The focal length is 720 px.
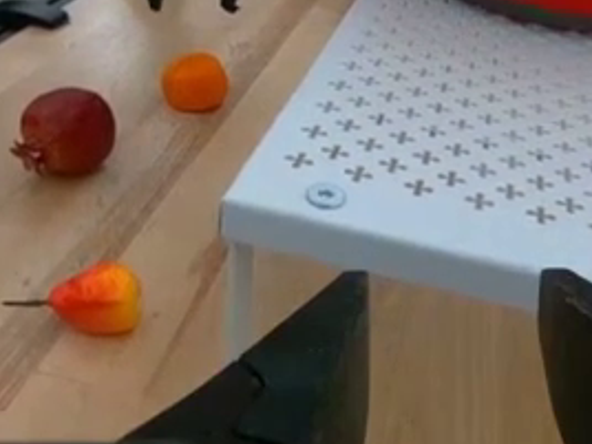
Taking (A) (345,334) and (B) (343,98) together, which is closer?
(A) (345,334)

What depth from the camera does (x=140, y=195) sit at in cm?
39.5

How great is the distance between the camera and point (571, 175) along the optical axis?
0.189 meters

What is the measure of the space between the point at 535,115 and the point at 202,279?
186mm

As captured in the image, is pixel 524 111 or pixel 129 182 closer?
pixel 524 111

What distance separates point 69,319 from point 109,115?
133mm

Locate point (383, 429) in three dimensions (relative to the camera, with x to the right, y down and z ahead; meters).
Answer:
(0.035, 0.080, 0.282)

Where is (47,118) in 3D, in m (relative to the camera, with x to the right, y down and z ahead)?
(-0.127, -0.054, 0.386)

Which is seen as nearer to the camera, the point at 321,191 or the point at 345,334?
the point at 345,334

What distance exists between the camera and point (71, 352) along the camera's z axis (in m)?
0.307

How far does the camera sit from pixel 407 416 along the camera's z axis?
0.942 feet

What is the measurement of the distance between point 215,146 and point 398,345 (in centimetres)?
18.4

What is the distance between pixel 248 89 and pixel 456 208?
1.153 ft

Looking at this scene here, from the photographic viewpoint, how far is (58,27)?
561 millimetres

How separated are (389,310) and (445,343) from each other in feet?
0.100

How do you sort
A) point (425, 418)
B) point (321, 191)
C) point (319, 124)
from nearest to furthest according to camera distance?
point (321, 191)
point (319, 124)
point (425, 418)

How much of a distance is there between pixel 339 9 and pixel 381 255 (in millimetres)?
519

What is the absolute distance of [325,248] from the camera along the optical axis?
16.8cm

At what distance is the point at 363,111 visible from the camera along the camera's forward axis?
20.9 cm

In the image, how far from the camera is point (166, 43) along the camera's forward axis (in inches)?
21.87

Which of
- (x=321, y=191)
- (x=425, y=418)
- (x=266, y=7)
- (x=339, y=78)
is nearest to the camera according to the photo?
(x=321, y=191)

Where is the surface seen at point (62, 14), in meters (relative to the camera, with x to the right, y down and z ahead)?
(-0.178, -0.161, 0.570)

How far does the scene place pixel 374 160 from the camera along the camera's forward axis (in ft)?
0.618
